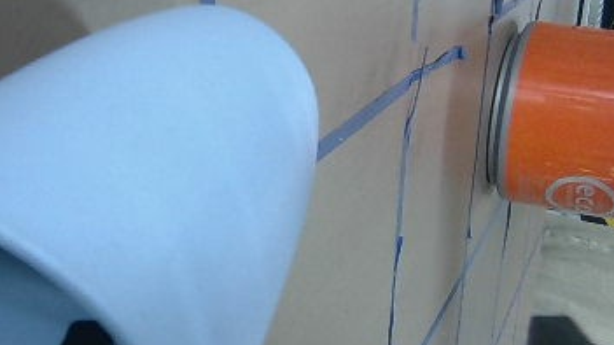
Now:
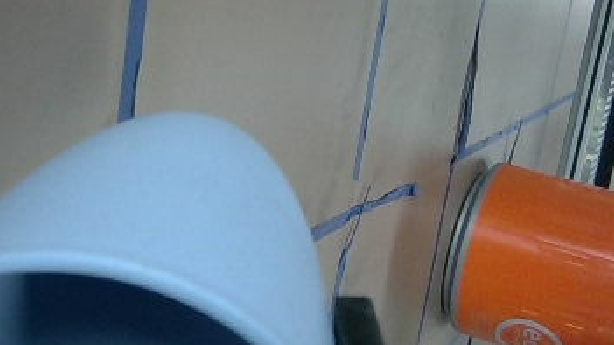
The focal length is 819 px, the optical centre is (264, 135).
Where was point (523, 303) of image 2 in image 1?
[575, 161]
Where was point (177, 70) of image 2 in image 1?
out of view
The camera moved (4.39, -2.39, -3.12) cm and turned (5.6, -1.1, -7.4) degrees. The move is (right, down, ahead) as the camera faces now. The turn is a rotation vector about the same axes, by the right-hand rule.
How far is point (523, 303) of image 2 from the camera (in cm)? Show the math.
In image 1: (575, 161)
Lens distortion: small
With the camera's turn undone = (575, 161) rotated by (-5.6, 1.1, 7.4) degrees = (585, 284)
Disparity in x = 585 − 523 = 62 px
Pixels from centre = 585 − 264 = 321 px
Depth = (focal length × move right − pixels from centre × move ahead) ÷ disparity = (819 × 4.39 − 321 × (-3.12)) ÷ 62 = (3595.41 − (-1001.52)) ÷ 62 = 4596.93 ÷ 62 = 74.1 cm
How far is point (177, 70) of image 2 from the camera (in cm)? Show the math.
In image 1: out of view, so can't triangulate
Depth ≈ 31.8 cm
